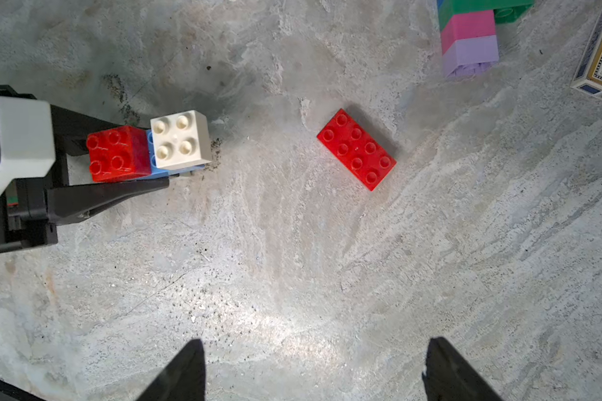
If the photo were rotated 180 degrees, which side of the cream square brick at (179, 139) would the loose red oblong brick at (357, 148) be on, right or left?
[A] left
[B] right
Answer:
A
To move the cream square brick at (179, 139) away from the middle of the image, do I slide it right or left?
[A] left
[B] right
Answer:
A
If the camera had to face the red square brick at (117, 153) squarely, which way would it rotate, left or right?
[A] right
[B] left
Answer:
B
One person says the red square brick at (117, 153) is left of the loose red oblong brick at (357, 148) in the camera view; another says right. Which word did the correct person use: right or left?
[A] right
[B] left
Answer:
B
